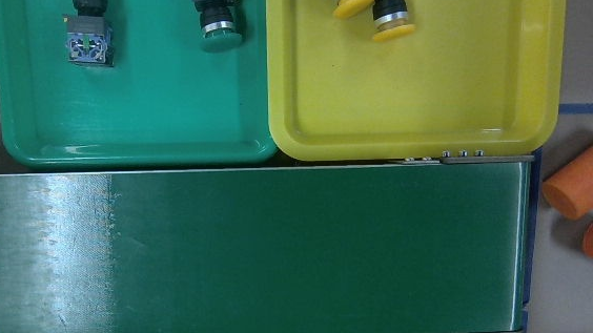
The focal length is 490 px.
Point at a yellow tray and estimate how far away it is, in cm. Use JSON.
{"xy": [470, 84], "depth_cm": 46.4}
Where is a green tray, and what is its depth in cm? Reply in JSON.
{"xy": [176, 103], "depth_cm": 46.2}
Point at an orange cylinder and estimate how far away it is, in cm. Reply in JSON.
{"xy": [568, 189], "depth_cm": 45.3}
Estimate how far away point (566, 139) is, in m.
0.47
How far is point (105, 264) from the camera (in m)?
0.42
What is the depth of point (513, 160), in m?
0.41
